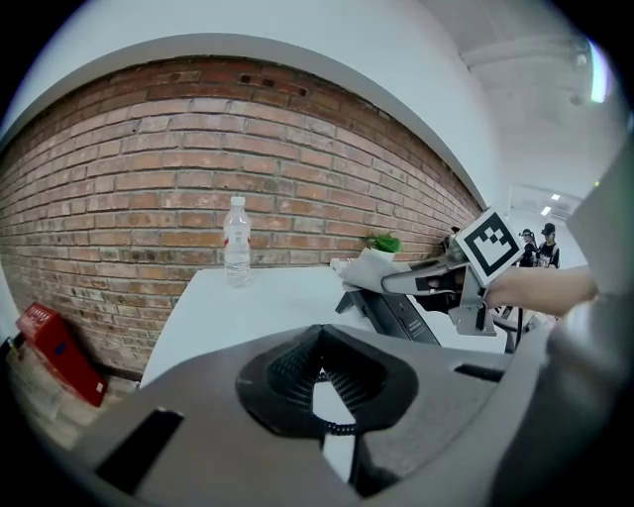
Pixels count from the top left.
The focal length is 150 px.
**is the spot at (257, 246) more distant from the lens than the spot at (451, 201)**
no

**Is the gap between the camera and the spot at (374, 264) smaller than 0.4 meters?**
yes

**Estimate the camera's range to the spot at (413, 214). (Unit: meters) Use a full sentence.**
From the lens, the spot at (413, 214) is about 0.747 meters away.

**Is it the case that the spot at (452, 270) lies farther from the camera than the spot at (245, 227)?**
no

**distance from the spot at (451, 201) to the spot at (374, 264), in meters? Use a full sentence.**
The Euclidean distance from the spot at (451, 201) to the spot at (374, 264) measures 1.241 meters.

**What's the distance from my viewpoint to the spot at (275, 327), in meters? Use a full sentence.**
From where the picture was taken, the spot at (275, 327) is about 0.266 meters away.

